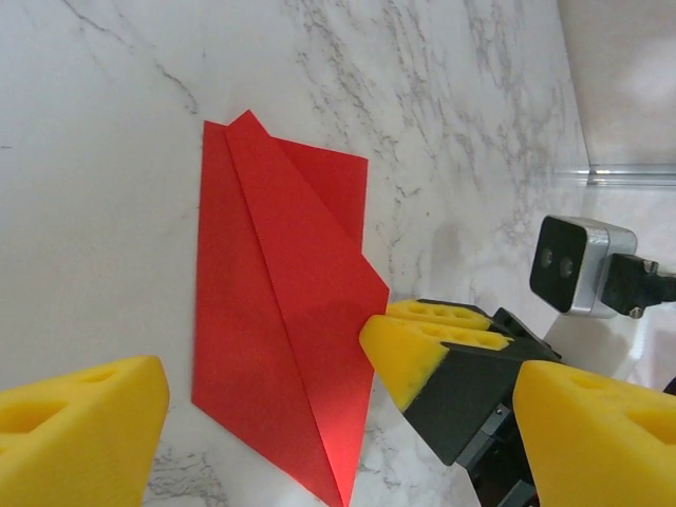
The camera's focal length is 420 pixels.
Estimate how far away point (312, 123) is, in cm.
18.0
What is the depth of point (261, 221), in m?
0.16
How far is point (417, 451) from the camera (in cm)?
31.2
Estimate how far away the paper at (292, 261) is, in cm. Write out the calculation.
True span ≈ 14.8 cm
Edge pixels: (283, 469), (298, 145)
Apparent span = √((298 - 283)² + (469 - 145)²) = 324 px
Distance = focal length · true span / apparent span = 420 · 14.8 / 324 = 19.2 cm
